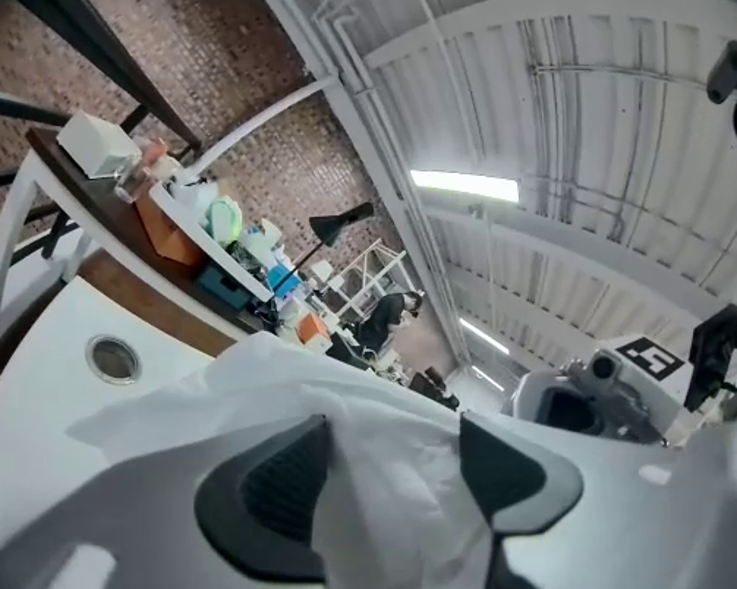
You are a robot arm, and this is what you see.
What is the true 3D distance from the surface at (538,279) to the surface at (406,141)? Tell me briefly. It's about 2.54 metres.
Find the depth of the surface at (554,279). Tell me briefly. Somewhere near 2.25 metres.
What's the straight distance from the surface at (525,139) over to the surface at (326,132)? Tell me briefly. roughly 2.10 metres
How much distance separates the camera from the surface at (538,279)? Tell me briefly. The camera is 2.50 metres from the surface at (538,279).
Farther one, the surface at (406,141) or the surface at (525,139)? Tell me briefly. The surface at (406,141) is further away.
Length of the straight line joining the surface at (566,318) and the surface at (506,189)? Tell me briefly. roughly 2.39 metres
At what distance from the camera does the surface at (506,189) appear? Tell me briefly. Close to 1.39 metres.
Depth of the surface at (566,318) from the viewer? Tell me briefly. Depth: 2.48 metres.
